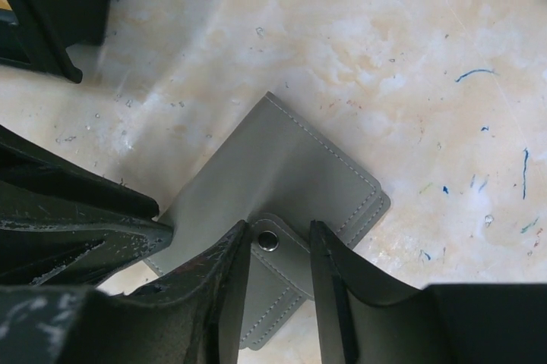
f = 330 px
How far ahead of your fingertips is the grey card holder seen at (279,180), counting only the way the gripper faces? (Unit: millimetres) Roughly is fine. 29 millimeters forward.
